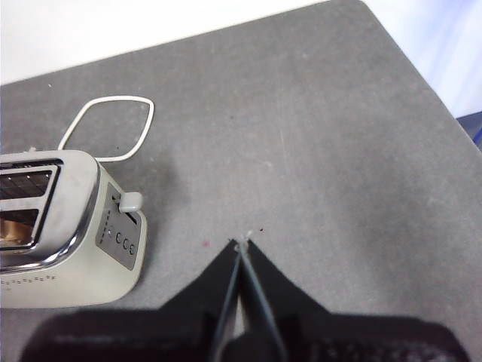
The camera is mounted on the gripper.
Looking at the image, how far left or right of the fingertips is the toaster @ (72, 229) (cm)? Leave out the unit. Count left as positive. +17.9
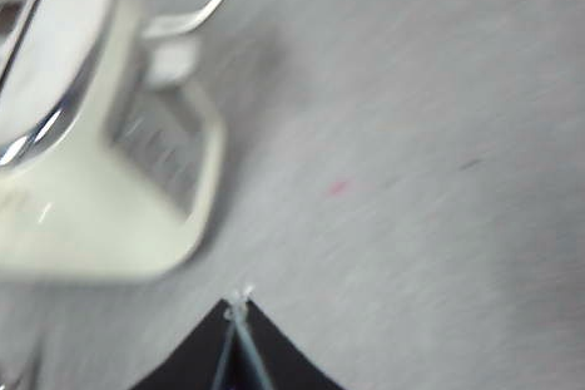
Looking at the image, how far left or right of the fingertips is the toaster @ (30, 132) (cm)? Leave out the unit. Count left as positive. +10.2
